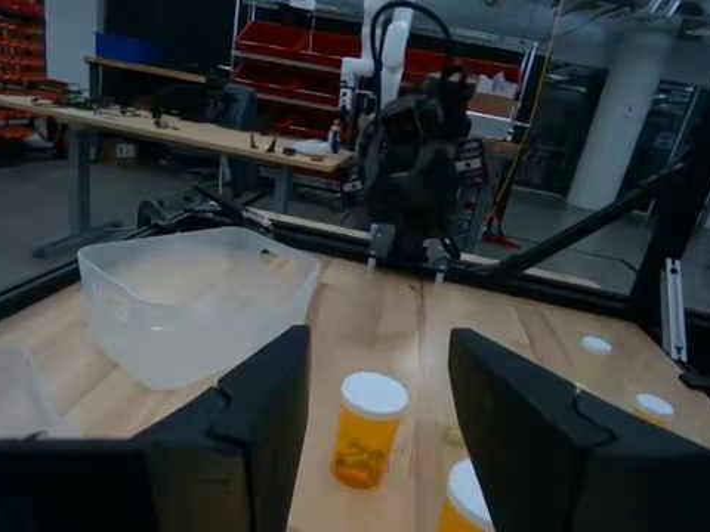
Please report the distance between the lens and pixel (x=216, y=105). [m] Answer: 2.90
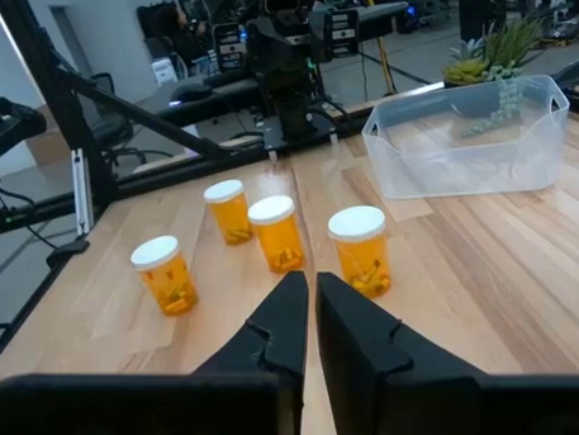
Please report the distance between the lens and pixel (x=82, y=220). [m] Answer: 0.65
